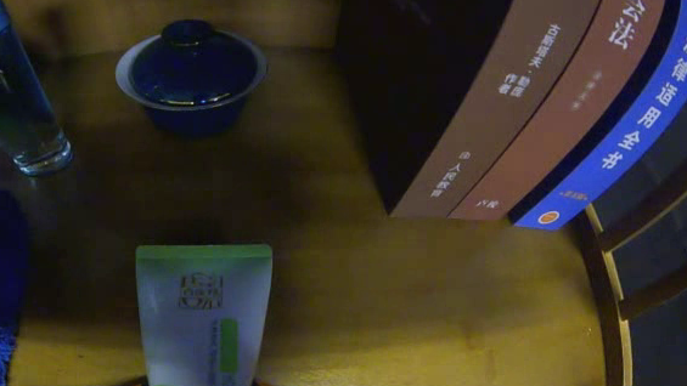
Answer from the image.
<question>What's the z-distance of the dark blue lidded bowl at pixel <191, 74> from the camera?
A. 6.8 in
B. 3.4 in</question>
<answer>A</answer>
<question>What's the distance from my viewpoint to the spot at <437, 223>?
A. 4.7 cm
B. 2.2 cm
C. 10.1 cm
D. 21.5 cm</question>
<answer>D</answer>
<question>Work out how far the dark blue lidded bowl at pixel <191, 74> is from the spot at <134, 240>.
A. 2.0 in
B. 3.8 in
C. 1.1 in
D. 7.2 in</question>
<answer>B</answer>
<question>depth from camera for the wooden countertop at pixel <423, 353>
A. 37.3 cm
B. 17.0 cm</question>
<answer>B</answer>
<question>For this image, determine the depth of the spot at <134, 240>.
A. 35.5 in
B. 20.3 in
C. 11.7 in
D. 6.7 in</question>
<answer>D</answer>
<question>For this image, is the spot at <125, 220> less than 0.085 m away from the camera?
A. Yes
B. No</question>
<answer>B</answer>
